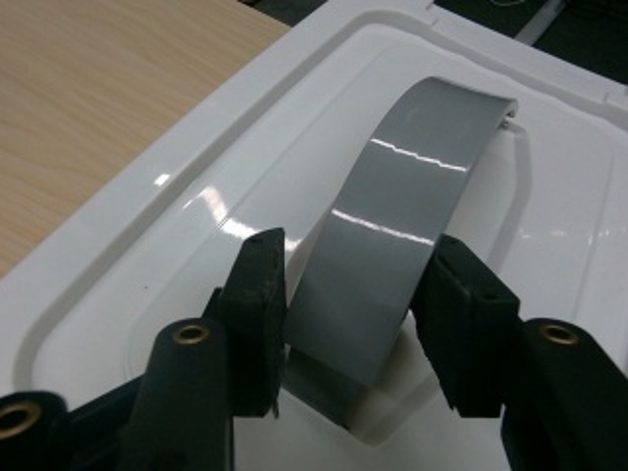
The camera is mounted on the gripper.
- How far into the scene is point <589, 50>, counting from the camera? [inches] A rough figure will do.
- Roughly 60 inches.
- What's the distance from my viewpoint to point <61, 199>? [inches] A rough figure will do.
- It's about 11 inches away.
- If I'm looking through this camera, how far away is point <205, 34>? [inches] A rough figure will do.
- Depth: 15 inches.
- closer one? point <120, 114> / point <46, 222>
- Point <46, 222> is the nearer one.
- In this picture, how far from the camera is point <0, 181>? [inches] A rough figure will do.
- Depth: 11 inches.
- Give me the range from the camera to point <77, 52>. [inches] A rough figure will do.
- About 14 inches.
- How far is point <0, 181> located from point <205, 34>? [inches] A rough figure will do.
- About 8 inches.
